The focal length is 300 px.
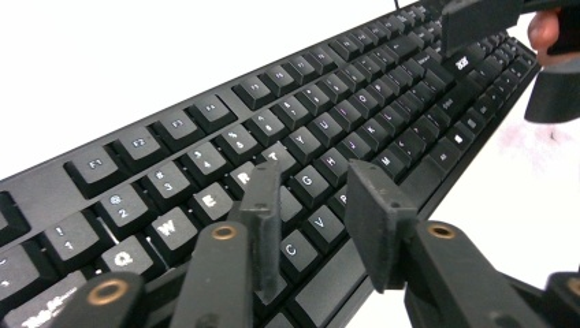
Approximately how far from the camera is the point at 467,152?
194mm

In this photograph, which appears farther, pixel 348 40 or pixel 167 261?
pixel 348 40

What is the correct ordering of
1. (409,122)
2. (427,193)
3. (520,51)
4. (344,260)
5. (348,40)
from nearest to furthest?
(344,260) < (427,193) < (409,122) < (348,40) < (520,51)

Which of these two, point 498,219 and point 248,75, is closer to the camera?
point 248,75

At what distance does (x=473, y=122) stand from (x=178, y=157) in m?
0.195

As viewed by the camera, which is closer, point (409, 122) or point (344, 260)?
point (344, 260)

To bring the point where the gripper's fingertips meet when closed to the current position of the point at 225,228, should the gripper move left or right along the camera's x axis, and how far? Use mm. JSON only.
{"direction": "left", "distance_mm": 25}

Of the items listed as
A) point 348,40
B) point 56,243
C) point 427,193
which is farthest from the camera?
point 348,40

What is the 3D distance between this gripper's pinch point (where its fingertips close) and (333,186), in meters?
0.037

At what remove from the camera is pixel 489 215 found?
192mm

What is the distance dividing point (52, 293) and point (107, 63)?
0.434 feet

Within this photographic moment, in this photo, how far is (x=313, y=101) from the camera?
0.171 meters

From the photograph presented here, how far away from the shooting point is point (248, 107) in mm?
161

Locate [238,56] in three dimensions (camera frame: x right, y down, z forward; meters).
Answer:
(-0.036, -0.075, 0.208)

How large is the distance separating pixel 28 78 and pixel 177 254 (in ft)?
0.432

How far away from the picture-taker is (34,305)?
0.307ft

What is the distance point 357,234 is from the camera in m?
0.095

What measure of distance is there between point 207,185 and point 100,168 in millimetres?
42

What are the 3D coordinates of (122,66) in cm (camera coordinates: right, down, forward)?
(-10.0, -5.9, 17.6)

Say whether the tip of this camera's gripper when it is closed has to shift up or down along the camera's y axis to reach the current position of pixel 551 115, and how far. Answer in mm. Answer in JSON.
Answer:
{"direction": "up", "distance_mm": 26}

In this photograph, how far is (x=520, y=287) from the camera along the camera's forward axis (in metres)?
0.063

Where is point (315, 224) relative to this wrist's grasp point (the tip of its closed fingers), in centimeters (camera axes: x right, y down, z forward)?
(0.2, 2.0, 2.0)

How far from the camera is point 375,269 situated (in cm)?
8.1

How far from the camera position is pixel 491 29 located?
151mm

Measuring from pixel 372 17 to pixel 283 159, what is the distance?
8.31 inches

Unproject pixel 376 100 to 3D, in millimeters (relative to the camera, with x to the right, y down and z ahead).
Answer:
(56, -41, 191)

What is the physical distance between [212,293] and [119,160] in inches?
3.90
